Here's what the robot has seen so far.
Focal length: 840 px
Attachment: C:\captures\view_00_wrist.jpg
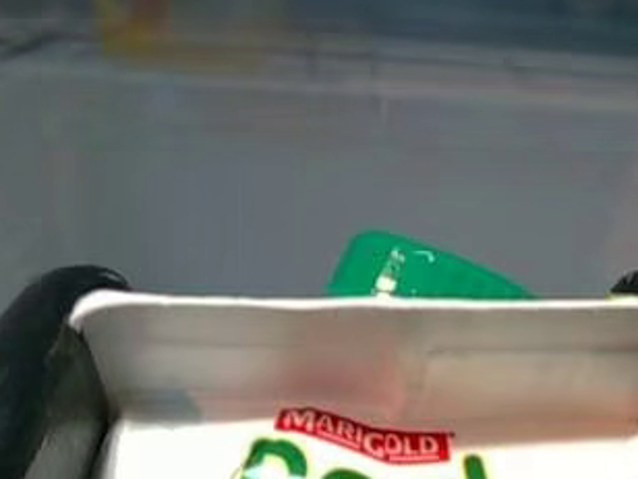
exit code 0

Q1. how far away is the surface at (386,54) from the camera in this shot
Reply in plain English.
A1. In this image, the depth of the surface at (386,54) is roughly 0.368 metres.

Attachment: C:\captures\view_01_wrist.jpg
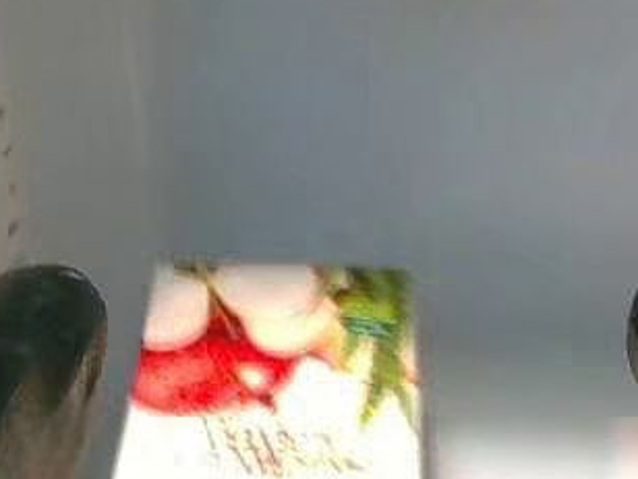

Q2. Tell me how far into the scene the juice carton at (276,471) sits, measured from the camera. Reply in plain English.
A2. By my estimate, the juice carton at (276,471) is 0.163 metres from the camera.

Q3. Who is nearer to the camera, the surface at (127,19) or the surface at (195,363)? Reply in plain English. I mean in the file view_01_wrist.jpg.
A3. Weighing the surface at (127,19) against the surface at (195,363) for camera distance, the nearer is the surface at (195,363).

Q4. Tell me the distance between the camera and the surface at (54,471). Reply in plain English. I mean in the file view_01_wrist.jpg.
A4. The camera is separated from the surface at (54,471) by 0.080 metres.

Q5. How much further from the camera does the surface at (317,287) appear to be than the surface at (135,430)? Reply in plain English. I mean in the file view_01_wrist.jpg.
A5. The surface at (317,287) is farther from the camera than the surface at (135,430) by 0.035 metres.

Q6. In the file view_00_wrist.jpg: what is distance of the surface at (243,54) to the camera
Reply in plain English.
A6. The distance from the camera to the surface at (243,54) is 0.291 metres.

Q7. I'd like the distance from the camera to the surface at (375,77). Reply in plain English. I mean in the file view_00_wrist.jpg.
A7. By my estimate, the surface at (375,77) is 0.339 metres from the camera.

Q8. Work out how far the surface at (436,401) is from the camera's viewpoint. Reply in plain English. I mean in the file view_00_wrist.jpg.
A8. The distance between the camera and the surface at (436,401) comes out to 0.074 metres.

